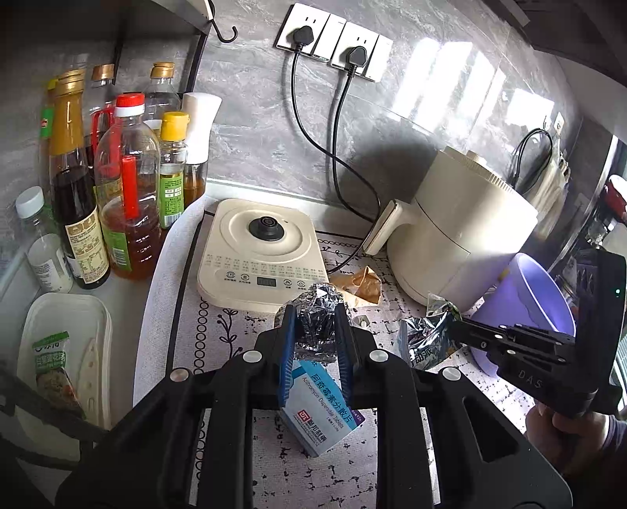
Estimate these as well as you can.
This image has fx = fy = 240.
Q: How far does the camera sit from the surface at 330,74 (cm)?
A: About 31.3 centimeters
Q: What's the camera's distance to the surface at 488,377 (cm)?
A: About 29.8 centimeters
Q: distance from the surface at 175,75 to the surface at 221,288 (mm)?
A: About 337 millimeters
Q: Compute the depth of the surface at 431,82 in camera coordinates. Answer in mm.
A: About 331 millimeters
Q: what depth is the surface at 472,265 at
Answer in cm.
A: About 32.0 centimeters
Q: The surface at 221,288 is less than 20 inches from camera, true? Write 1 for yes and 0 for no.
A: 1
